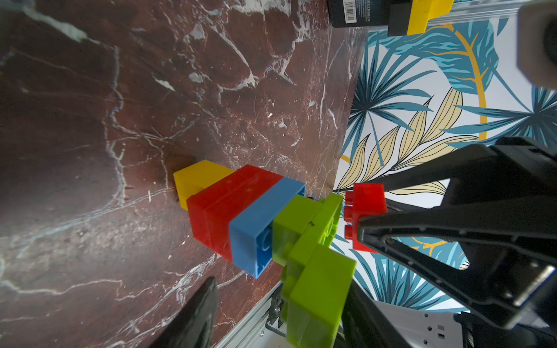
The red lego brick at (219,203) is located 59 millimeters from the end effector's fingertips.
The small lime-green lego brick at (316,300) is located 23 millimeters from the end effector's fingertips.
